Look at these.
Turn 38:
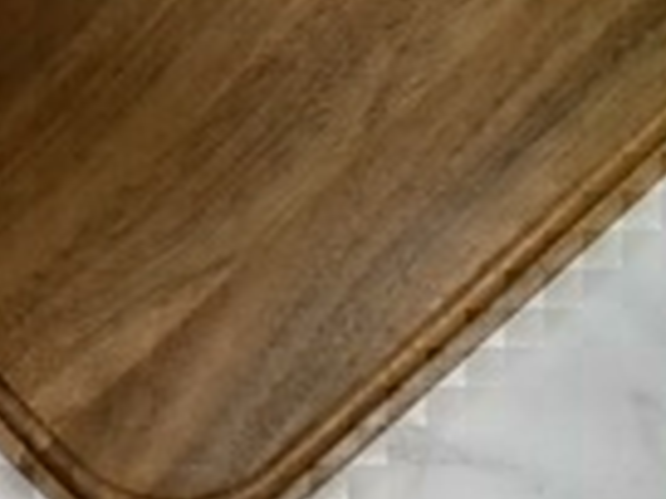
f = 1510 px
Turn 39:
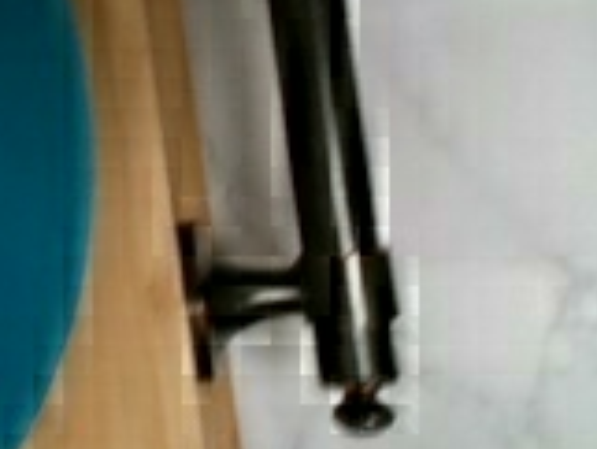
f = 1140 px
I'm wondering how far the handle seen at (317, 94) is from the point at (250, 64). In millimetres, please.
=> 94 mm
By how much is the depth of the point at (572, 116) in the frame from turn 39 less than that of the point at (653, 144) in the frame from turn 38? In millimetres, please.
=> 82 mm
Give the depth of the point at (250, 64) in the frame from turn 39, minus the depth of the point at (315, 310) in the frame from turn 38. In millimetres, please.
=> -69 mm
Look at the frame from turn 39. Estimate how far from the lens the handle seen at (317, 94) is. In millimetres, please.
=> 303 mm
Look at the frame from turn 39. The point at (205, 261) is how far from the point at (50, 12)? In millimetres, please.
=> 89 mm
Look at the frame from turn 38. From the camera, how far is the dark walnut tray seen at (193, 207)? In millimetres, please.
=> 459 mm
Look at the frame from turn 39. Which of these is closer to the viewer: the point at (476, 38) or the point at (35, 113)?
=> the point at (35, 113)
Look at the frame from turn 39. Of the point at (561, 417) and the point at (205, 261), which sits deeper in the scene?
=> the point at (561, 417)
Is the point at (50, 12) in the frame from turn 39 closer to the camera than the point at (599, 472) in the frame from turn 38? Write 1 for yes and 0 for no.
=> 1
